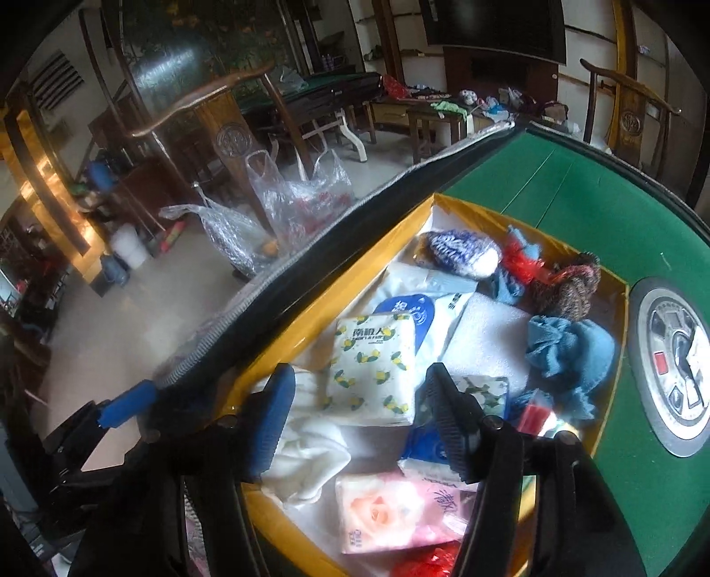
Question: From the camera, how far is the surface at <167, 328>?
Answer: 138.0 cm.

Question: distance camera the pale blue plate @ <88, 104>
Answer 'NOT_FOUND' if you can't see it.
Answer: NOT_FOUND

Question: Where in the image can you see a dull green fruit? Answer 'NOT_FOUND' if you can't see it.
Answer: NOT_FOUND

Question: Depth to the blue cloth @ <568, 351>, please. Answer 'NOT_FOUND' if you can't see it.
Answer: Close to 14.4 cm.

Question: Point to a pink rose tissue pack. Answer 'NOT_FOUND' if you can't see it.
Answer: <386, 511>

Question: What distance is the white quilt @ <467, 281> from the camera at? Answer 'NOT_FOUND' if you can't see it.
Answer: NOT_FOUND

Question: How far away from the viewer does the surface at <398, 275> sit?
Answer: About 24.4 cm.

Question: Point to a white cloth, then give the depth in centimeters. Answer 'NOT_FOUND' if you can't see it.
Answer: <306, 440>, 15.2 cm

